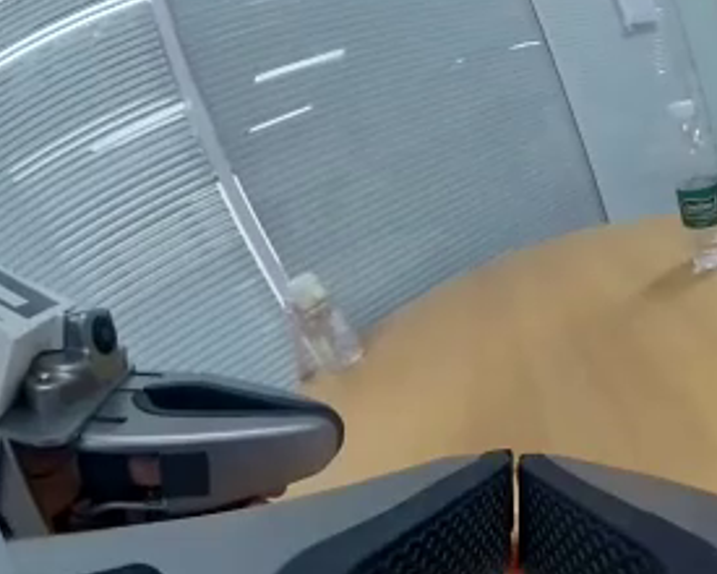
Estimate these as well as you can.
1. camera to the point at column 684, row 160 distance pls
34.8 cm
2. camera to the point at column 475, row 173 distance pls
104.0 cm
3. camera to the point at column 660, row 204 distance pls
127.7 cm
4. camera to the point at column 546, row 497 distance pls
8.4 cm
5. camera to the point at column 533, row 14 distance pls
102.5 cm
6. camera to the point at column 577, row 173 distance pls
113.8 cm
